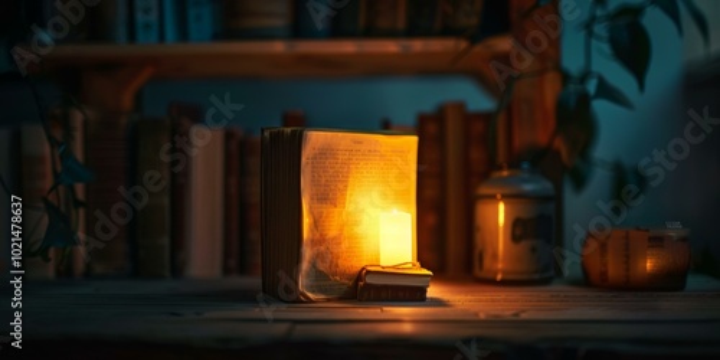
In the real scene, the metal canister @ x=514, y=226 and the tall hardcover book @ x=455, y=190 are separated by 0.14 m, point to point.
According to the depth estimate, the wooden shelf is 1.60 m from the camera.
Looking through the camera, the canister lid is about 1.48 m away.
